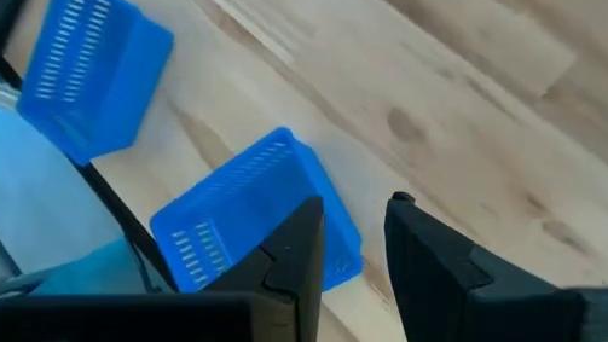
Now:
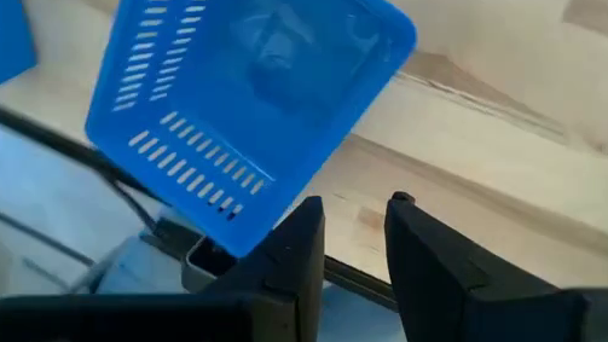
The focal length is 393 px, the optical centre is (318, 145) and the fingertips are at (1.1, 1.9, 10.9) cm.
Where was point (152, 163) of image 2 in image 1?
[180, 255]
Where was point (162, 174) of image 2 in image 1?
[183, 265]
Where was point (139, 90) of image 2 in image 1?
[196, 206]
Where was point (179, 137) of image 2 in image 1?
[202, 241]
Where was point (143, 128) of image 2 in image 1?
[183, 228]
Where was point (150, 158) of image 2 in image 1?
[180, 251]
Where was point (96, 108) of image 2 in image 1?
[168, 207]
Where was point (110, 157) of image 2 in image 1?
[158, 241]
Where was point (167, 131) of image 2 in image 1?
[196, 235]
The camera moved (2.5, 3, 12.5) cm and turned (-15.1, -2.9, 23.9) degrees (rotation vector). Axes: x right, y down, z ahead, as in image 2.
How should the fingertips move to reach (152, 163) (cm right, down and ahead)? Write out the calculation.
Same point in image 1: (180, 255)
Lens distortion: small
Corrected for the turn = (180, 255) rotated by (15.1, 2.9, -23.9) degrees = (240, 190)
Shift in x = 240 - 152 = 88 px
Pixels from centre = 240 - 318 = -78 px
Depth = (focal length × move right - pixels from centre × move ahead) / shift = (393 × 2.5 - (-78) × 12.5) / 88 = (982.5 - (-975)) / 88 = 1957.5 / 88 = 22.2 cm
Right of the camera = (x - centre x) × depth / focal length = (152 - 318) × 22.2 / 393 = -9.4 cm
Down from the camera = (y - centre y) × depth / focal length = (163 - 145) × 22.2 / 393 = 1.0 cm
From the fingertips = (right, down, depth) - fingertips = (-9.4, 1.0, 22.2) - (1.1, 1.9, 10.9) = (-10.5, -0.9, 11.3) cm
Would the fingertips close on that exact spot? no
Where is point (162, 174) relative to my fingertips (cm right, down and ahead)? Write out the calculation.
Same point in image 1: (183, 265)
Lens distortion: small
Corrected for the turn = (183, 265) rotated by (15.1, 2.9, -23.9) degrees = (247, 197)
Shift in x = 247 - 162 = 85 px
Pixels from centre = 247 - 318 = -71 px
Depth = (focal length × move right - pixels from centre × move ahead) / shift = (393 × 2.5 - (-71) × 12.5) / 85 = (982.5 - (-887.5)) / 85 = 1870 / 85 = 22.0 cm
Right of the camera = (x - centre x) × depth / focal length = (162 - 318) × 22.0 / 393 = -8.7 cm
Down from the camera = (y - centre y) × depth / focal length = (174 - 145) × 22.0 / 393 = 1.6 cm
From the fingertips = (right, down, depth) - fingertips = (-8.7, 1.6, 22.0) - (1.1, 1.9, 10.9) = (-9.8, -0.3, 11.1) cm
Would the fingertips close on that exact spot? no
